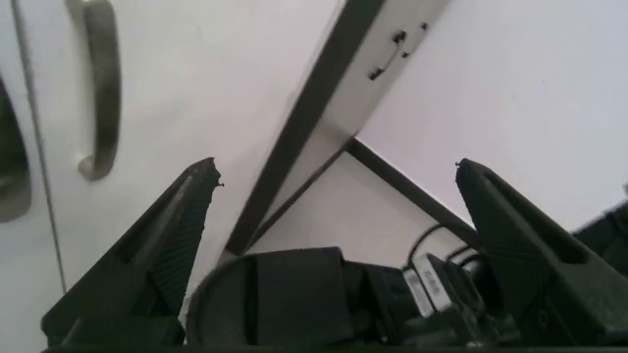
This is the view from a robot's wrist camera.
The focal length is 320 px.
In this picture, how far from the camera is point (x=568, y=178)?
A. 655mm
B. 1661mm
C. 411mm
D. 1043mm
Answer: D.
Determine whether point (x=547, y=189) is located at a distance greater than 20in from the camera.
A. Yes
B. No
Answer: A.
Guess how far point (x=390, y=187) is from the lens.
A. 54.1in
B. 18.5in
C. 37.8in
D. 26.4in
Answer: A.
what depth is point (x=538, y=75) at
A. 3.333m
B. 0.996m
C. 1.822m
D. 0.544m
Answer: B.
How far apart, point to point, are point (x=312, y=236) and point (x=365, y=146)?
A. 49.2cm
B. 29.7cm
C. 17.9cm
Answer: A.
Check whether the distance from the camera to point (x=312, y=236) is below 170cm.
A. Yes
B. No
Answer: A.
